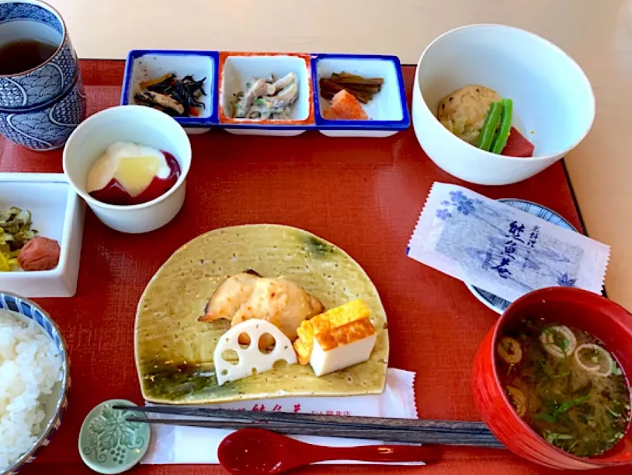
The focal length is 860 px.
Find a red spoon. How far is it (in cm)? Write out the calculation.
Position in the image: (296, 454)
Edge pixels: (217, 454), (439, 454)
Apparent span = 439 - 217 = 222 px
True span ~ 12.4 cm
Distance = focal length * true span / apparent span = 860 * 12.4 / 222 = 48.0 cm
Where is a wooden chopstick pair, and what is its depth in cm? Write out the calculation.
Position in the image: (328, 424)
Edge pixels: (117, 406), (502, 446)
Apparent span = sqrt((502 - 117)**2 + (446 - 406)**2) = 387 px
True span ~ 21.9 cm
Distance = focal length * true span / apparent span = 860 * 21.9 / 387 = 48.7 cm
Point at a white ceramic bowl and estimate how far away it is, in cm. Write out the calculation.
Position in the image: (512, 78)
Edge pixels: (414, 89), (594, 110)
Apparent span = sqrt((594 - 414)**2 + (110 - 89)**2) = 181 px
True span ~ 12.6 cm
Distance = focal length * true span / apparent span = 860 * 12.6 / 181 = 59.9 cm
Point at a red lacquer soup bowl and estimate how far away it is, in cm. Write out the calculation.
Position in the image: (569, 316)
Edge pixels: (526, 457), (588, 292)
Apparent span = sqrt((588 - 526)**2 + (457 - 292)**2) = 176 px
True span ~ 9.7 cm
Distance = focal length * true span / apparent span = 860 * 9.7 / 176 = 47.4 cm
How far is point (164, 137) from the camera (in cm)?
55.6
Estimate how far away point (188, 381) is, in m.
0.498
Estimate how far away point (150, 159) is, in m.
0.553
